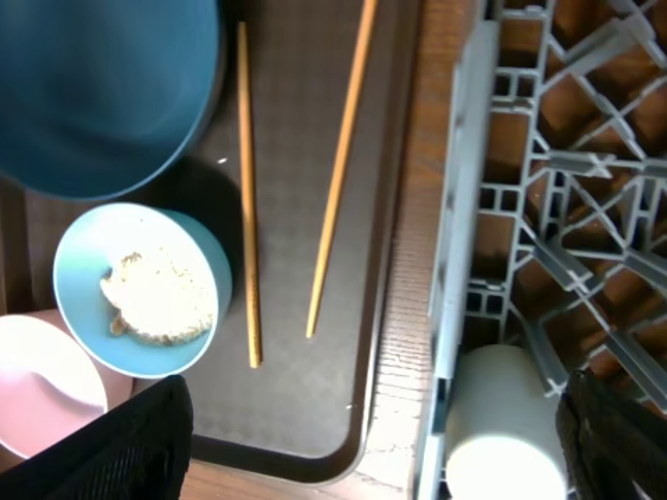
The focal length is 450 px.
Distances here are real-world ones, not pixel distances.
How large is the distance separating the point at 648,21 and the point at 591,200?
0.104m

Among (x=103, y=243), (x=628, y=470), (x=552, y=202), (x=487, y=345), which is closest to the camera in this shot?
(x=628, y=470)

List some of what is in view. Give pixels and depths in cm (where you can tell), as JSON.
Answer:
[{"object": "brown serving tray", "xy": [292, 375], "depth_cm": 34.2}, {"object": "dishwasher rack", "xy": [477, 210]}]

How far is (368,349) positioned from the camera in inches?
12.61

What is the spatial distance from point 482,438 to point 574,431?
15.1 cm

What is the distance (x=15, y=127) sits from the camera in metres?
0.322

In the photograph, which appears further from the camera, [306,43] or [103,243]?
[103,243]

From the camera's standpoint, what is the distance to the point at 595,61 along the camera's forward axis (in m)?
0.236

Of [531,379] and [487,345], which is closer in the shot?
[531,379]

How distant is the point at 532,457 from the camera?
205mm

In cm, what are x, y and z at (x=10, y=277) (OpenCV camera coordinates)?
(-25.8, 2.2, 38.0)

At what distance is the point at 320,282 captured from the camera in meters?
0.317

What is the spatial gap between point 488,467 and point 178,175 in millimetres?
270

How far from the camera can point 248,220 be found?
32.0 cm

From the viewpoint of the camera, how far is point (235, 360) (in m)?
0.351

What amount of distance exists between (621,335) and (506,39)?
19.2cm

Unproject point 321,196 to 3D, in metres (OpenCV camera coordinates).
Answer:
(-0.007, -0.036, 0.306)

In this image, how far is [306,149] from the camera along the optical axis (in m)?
0.302
